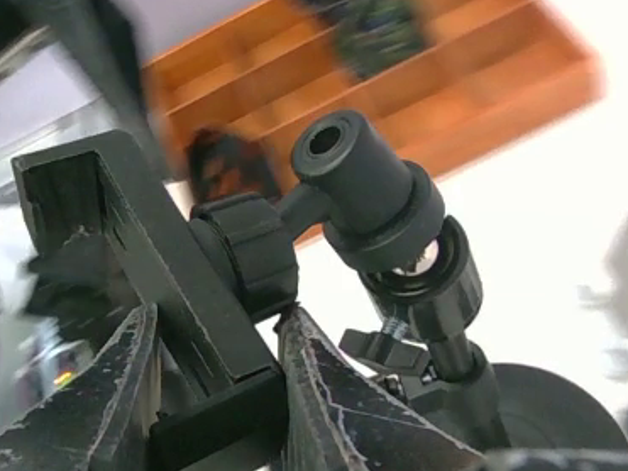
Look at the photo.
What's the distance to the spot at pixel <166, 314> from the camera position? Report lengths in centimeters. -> Roughly 13.9 centimeters
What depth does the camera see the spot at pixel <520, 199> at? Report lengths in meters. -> Roughly 0.595 meters
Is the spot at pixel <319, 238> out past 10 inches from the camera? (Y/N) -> Y
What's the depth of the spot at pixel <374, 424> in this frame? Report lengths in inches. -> Roughly 3.4 inches
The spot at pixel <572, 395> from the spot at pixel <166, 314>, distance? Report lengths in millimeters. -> Roughly 271 millimeters
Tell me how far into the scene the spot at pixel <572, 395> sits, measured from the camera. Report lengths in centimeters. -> Roughly 35.8 centimeters
